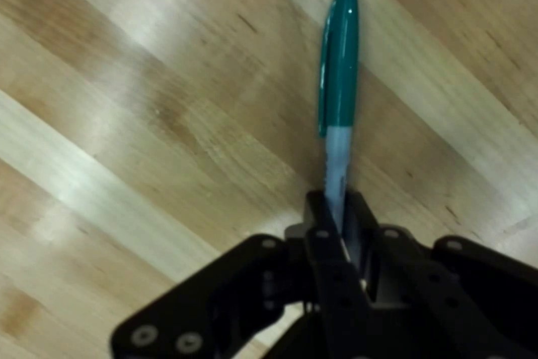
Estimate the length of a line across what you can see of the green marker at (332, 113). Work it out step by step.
Real size ≈ 1.5 cm
Opposite edges: (318, 112), (353, 115)
Size in the image = √((353 − 318)² + (115 − 112)²) = 35 px
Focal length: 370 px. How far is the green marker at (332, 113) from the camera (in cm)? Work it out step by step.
Depth = focal length × real size / size in the image = 370 × 1.5 / 35 = 15.9 cm
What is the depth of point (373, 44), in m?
0.157
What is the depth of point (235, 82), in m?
0.161
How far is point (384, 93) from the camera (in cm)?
16.2
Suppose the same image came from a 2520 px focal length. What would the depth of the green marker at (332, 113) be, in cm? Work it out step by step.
Depth = focal length × real size / size in the image = 2520 × 1.5 / 35 = 108.0 cm
